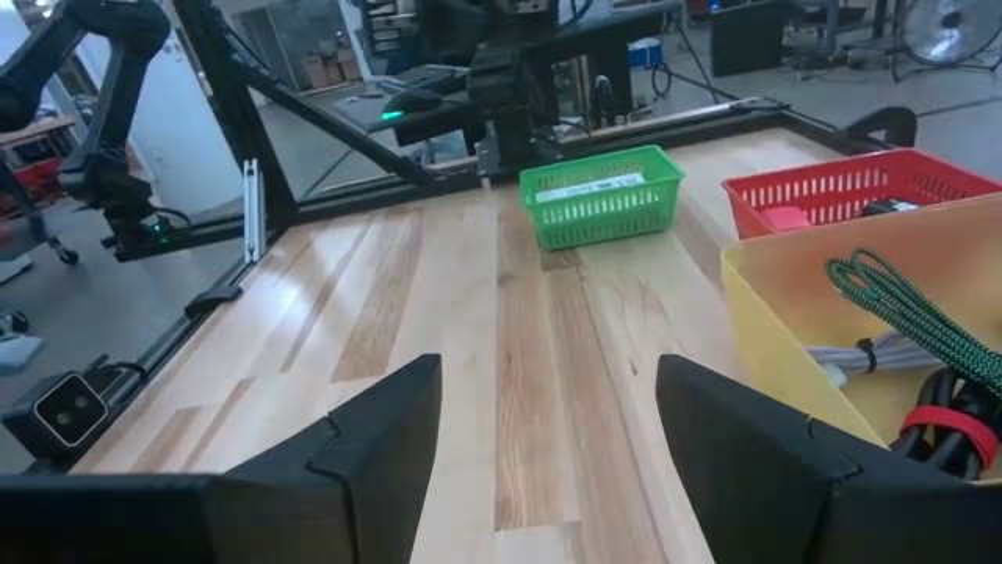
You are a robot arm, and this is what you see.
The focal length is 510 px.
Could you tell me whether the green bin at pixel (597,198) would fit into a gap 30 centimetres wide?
Yep
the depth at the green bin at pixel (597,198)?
47.4 centimetres
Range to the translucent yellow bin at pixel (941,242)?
31.6 centimetres
